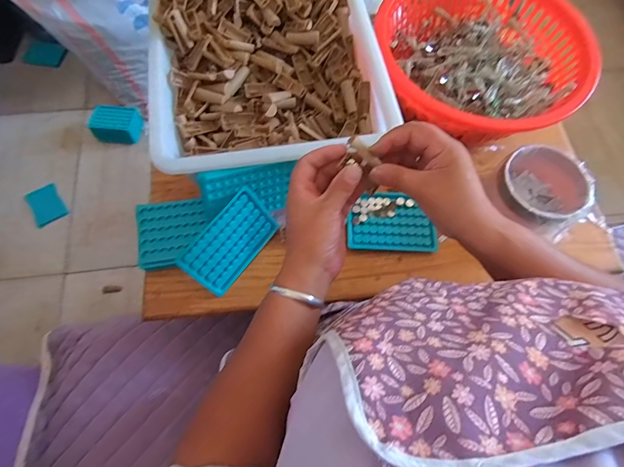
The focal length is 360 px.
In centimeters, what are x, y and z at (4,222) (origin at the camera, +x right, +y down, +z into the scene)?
(-92.1, -3.3, 108.4)

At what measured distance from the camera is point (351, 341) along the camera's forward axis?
0.706 feet

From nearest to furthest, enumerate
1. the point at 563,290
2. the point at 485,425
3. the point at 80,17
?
1. the point at 485,425
2. the point at 563,290
3. the point at 80,17

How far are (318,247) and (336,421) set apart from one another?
0.186 metres

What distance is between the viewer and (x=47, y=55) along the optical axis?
1.299 metres

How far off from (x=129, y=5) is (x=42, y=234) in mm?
705

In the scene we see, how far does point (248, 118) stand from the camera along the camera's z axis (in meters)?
0.526

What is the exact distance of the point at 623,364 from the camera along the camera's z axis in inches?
6.93

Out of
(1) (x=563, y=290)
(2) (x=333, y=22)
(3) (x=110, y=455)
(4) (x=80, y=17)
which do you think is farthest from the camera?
(4) (x=80, y=17)

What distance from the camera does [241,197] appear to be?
48.2 cm

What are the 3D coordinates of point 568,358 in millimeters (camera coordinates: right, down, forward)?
(140, 69, 198)

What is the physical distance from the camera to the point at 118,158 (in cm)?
116.6

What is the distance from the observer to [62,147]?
119.2cm

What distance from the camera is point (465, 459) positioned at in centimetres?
14.4

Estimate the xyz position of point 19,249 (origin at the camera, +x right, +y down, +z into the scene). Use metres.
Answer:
(-0.850, 0.046, 1.052)

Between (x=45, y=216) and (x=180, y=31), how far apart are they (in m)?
0.868

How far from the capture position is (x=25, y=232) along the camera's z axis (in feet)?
3.488

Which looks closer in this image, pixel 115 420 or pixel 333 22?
pixel 115 420

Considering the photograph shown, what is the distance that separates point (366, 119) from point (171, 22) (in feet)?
1.001

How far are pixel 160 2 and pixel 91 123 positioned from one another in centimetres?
74.3

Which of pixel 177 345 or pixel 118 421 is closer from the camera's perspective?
pixel 118 421

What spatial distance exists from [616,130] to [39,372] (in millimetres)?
1768

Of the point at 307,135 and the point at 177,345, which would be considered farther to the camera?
the point at 177,345
